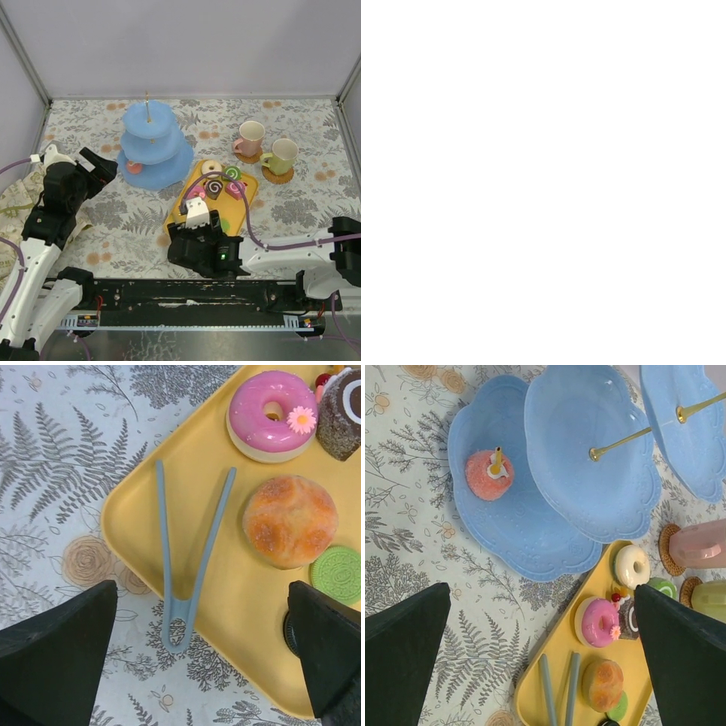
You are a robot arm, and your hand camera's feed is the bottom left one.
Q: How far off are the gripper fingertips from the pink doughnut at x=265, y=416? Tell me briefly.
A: About 5.9 inches from the pink doughnut at x=265, y=416.
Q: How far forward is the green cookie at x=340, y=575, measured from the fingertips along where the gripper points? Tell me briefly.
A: Approx. 2.2 inches.
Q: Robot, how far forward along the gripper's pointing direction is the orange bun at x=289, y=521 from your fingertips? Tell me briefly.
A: 2.7 inches.
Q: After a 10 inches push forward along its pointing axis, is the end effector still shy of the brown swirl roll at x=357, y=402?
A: no
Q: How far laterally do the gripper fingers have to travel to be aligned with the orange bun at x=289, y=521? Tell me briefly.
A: 2.2 inches to the right.
